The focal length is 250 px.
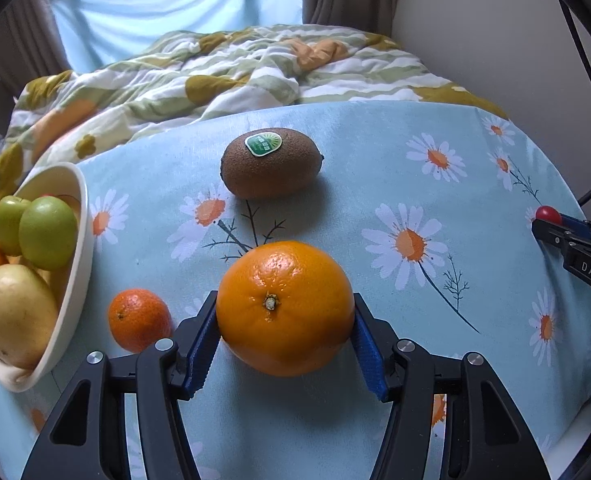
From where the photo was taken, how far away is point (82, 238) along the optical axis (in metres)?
0.109

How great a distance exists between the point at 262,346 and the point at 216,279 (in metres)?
0.068

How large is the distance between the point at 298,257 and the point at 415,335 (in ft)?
0.287

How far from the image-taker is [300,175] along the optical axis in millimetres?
147

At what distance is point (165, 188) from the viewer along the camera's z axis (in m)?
0.169

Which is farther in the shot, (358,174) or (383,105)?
(383,105)

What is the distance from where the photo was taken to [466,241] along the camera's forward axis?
151 mm

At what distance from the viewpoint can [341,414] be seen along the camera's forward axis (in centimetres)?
10.5

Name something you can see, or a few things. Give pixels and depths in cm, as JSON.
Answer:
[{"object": "white bowl", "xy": [81, 244], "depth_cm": 10.7}, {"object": "small mandarin", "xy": [139, 319], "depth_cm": 9.9}, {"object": "kiwi", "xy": [271, 162], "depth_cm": 13.7}]

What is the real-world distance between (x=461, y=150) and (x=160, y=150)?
11.16 inches

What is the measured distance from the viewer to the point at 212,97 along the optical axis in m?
0.497

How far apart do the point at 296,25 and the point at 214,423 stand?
1.262 meters

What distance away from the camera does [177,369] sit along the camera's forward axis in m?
0.067

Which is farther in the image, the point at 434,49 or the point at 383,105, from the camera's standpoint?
the point at 434,49

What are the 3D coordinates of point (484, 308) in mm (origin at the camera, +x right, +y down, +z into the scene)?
(127, 47, 128)

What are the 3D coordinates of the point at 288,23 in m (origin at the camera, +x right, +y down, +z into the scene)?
(-0.025, -1.174, 0.982)

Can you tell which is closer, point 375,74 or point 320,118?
point 320,118

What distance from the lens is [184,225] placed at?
6.08 inches
